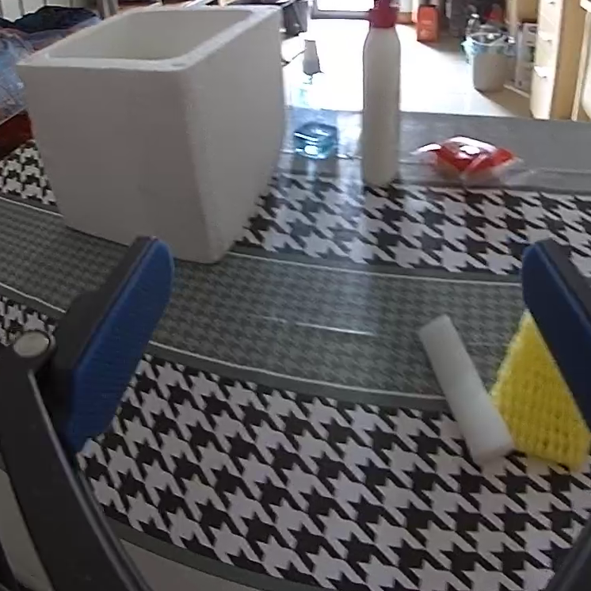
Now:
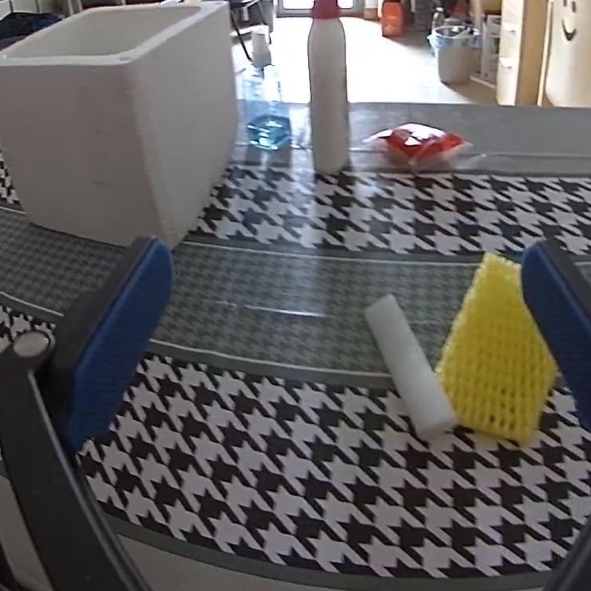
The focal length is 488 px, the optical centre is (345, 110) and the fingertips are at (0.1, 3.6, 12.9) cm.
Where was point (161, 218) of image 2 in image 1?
[208, 228]
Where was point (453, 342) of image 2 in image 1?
[509, 365]
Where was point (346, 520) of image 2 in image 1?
[398, 544]
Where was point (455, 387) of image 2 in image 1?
[511, 410]
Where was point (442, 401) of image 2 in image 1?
[498, 425]
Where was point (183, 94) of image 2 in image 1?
[234, 101]
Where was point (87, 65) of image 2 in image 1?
[139, 70]
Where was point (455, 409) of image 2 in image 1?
[510, 433]
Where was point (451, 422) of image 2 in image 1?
[507, 447]
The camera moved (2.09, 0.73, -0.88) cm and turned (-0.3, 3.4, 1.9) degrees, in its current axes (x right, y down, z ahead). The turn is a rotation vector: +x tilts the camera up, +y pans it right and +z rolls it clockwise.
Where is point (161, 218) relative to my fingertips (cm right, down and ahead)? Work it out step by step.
Same point in image 1: (208, 228)
Lens distortion: too large to triangulate
Estimated depth ≈ 33.0 cm
Right of the camera ≈ -13.4 cm
Down from the camera ≈ 7.8 cm
From the fingertips = (right, down, depth) - fingertips = (-13.4, 7.8, 33.0) - (0.1, 3.6, 12.9) = (-13.5, 4.2, 20.1) cm
Between the fingers? no
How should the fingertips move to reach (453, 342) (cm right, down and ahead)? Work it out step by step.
Same point in image 1: (509, 365)
Lens distortion: too large to triangulate
Estimated depth ≈ 24.7 cm
Right of the camera ≈ 6.1 cm
Down from the camera ≈ 13.0 cm
From the fingertips = (right, down, depth) - fingertips = (6.1, 13.0, 24.7) - (0.1, 3.6, 12.9) = (6.0, 9.4, 11.8) cm
Between the fingers? no
